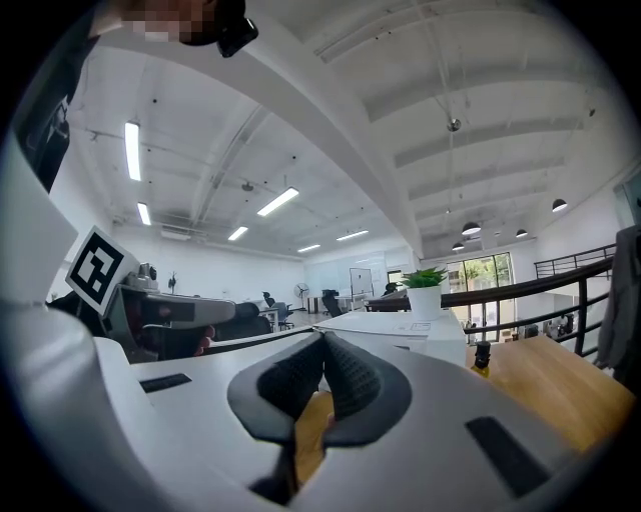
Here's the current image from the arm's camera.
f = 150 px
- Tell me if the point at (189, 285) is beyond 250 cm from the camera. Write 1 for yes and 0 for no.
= 1
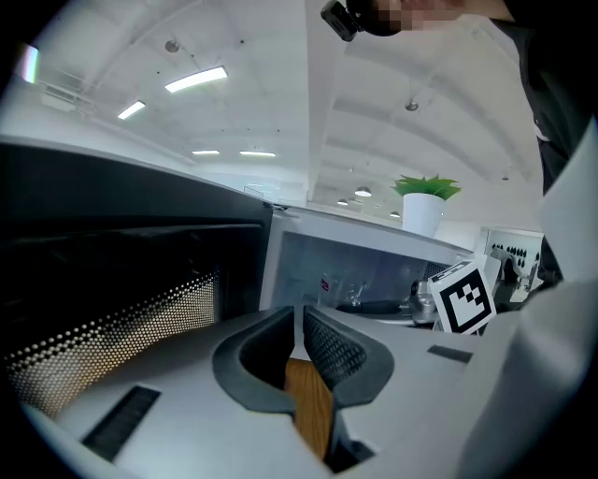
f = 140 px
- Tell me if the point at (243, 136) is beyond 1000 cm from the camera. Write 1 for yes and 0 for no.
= 0
